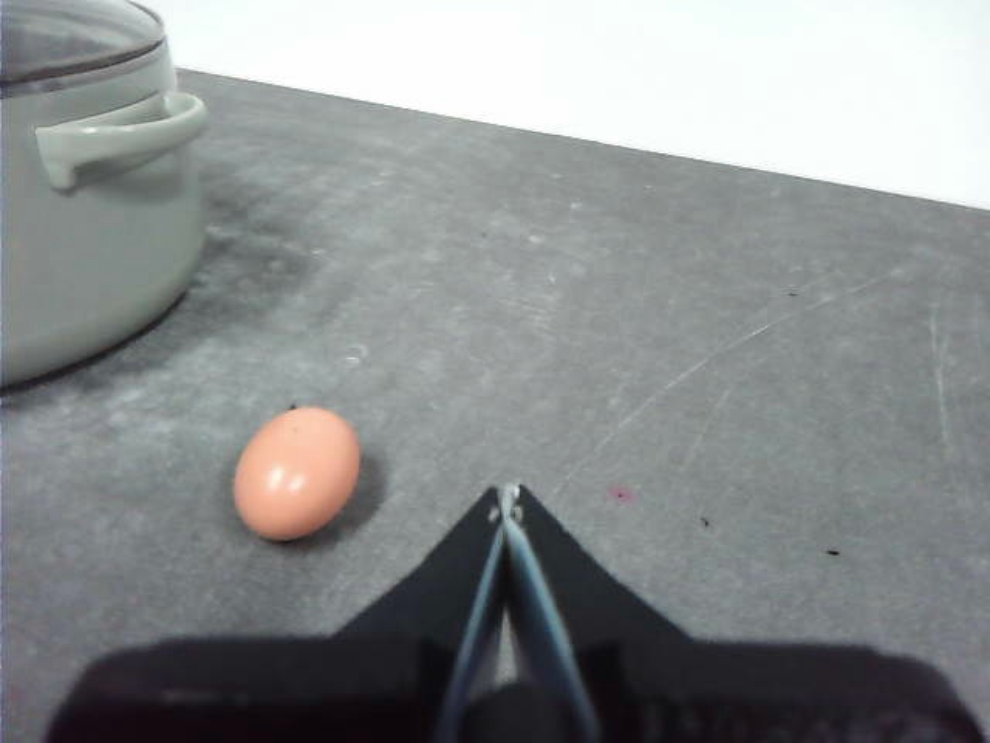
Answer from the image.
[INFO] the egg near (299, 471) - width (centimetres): 4.2
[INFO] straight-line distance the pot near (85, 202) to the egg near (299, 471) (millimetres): 147
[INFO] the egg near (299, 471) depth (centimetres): 25.1
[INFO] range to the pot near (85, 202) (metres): 0.286
